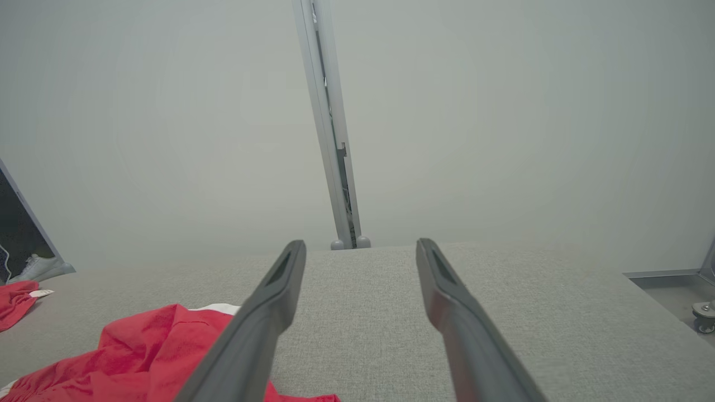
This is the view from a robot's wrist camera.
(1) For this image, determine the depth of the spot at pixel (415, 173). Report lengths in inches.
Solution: 26.7 in
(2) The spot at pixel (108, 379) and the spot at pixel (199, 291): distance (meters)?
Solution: 0.197 m
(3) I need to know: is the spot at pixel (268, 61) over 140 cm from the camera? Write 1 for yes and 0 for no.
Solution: 0
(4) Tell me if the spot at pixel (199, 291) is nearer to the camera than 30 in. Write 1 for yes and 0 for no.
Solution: 1
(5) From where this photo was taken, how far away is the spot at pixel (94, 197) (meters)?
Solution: 0.777 m
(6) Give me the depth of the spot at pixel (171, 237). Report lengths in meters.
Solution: 0.811 m
